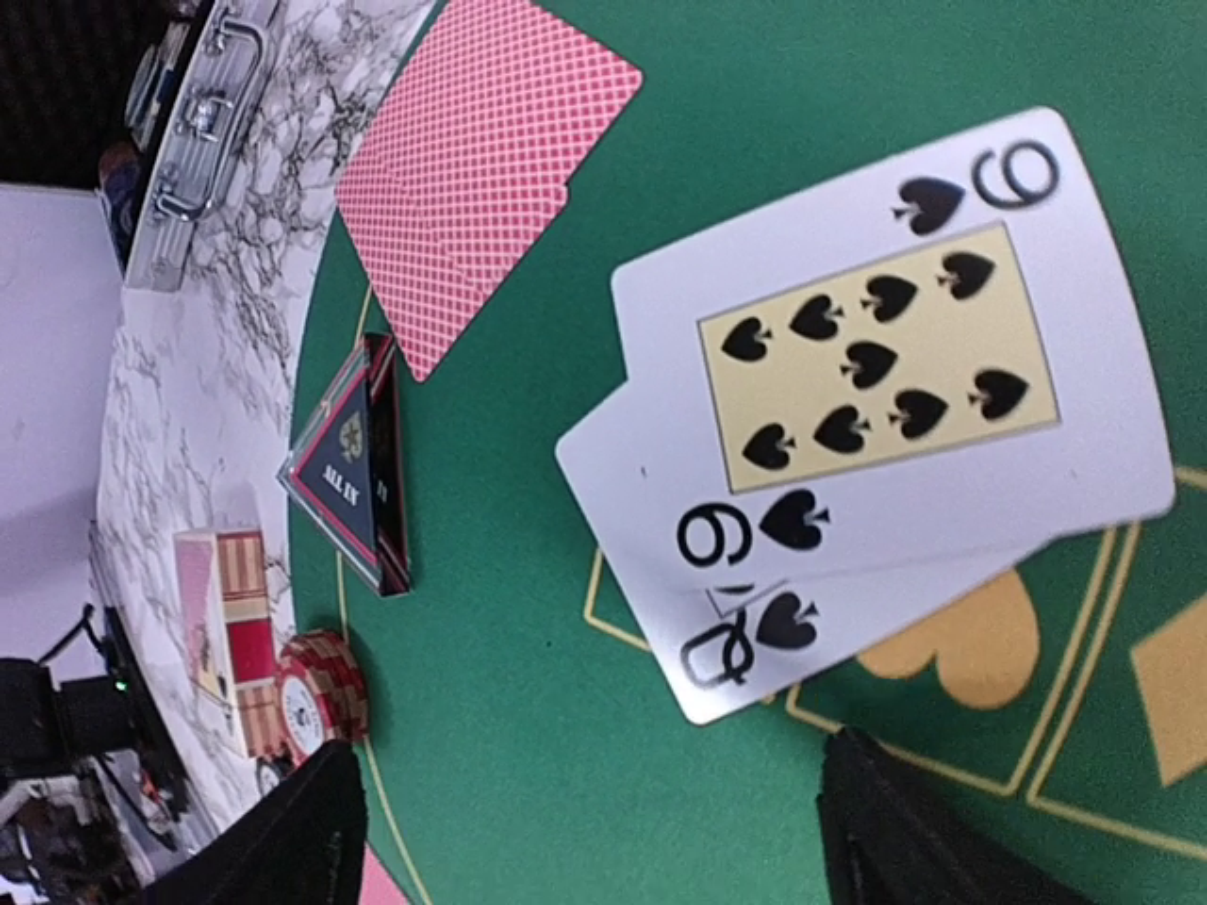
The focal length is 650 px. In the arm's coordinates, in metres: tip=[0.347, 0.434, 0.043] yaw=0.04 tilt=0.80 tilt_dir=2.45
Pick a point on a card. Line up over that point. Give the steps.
Card: pixel (898, 366)
Spot straight below the gripper: (684, 723)
Gap right in the picture ~ 0.040 m
Gap up in the picture ~ 0.063 m
Picture right, in the arm's axes = (cos(yaw), sin(yaw)) = (cos(0.04), sin(0.04)) = (0.999, 0.040)
Picture up, in the arm's axes = (-sin(yaw), cos(yaw)) = (-0.040, 0.999)
Move = gap right * picture right + gap up * picture up = 0.040 * (0.999, 0.040) + 0.063 * (-0.040, 0.999) = (0.037, 0.065) m
Goal = tip + move = (0.347, 0.434) + (0.037, 0.065) = (0.384, 0.499) m
Distance to move = sqrt(0.037**2 + 0.065**2) = 0.075 m
Lined up before moving (within 0.02 m)? 0.075 >= 0.02, so no
